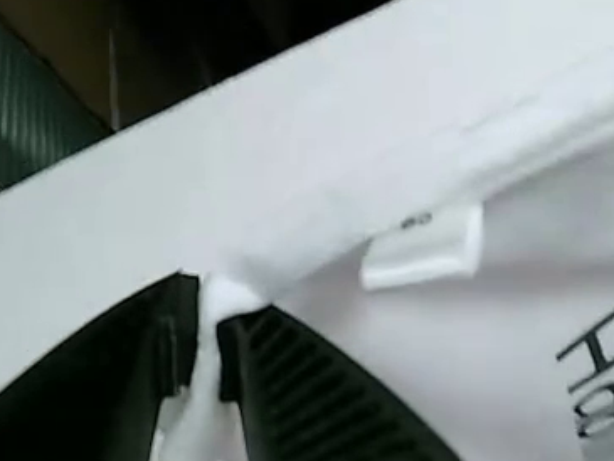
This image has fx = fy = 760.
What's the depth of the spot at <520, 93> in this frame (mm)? 492 mm
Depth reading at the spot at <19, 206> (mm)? 628 mm
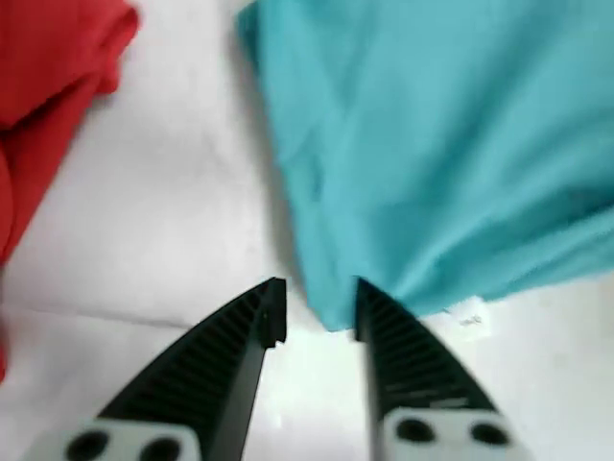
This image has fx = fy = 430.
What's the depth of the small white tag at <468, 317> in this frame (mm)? 187 mm
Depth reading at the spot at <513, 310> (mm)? 185 mm
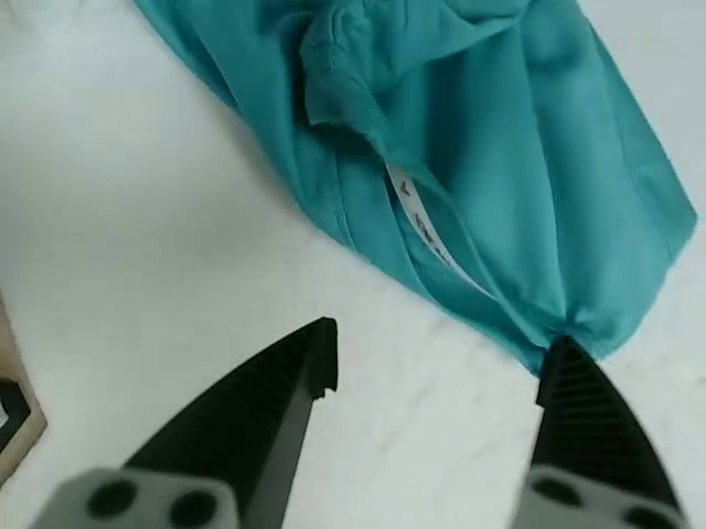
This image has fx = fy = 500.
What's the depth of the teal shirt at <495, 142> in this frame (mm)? 199 mm
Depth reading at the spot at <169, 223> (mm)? 195 mm
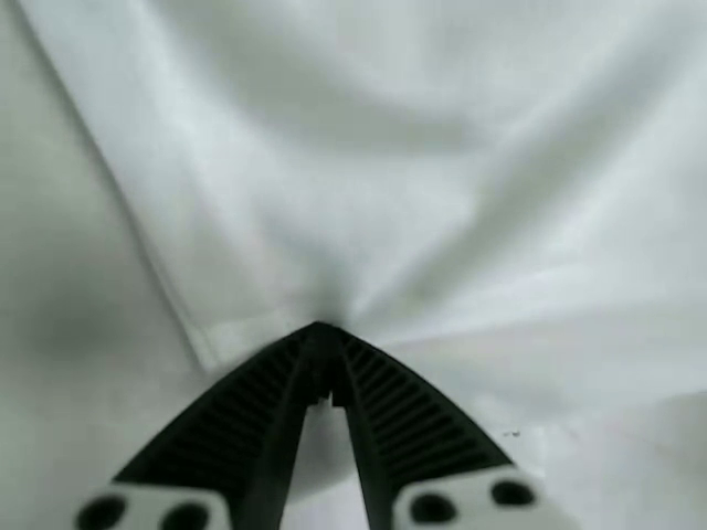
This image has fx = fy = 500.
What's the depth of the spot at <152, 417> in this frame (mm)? 126 mm
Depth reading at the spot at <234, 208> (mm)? 117 mm
